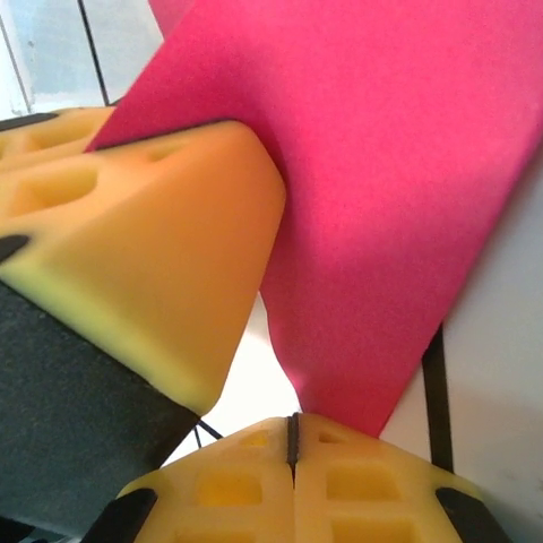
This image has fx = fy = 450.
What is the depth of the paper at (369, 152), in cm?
5.9
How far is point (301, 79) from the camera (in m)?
0.061
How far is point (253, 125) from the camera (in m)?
0.069
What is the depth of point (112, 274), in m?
0.050
